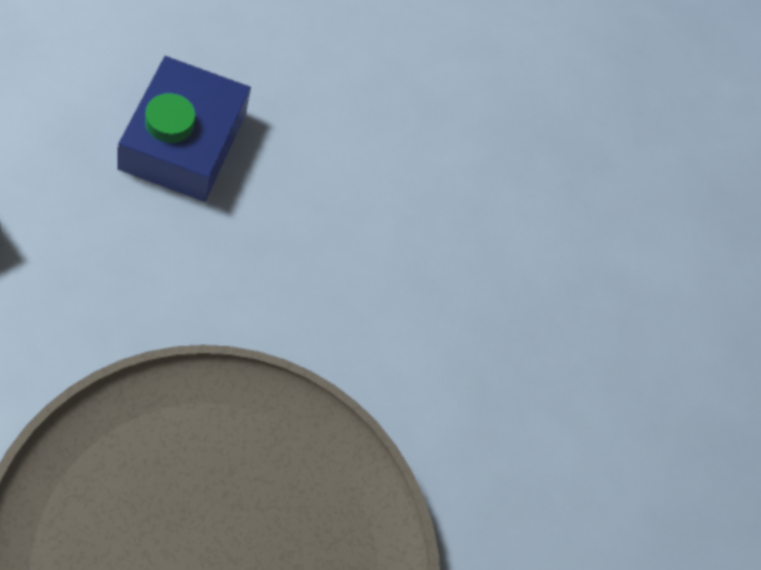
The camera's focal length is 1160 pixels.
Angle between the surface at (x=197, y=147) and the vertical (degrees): 90
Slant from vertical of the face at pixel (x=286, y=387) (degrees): 64
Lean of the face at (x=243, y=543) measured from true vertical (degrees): 90
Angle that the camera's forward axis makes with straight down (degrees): 30
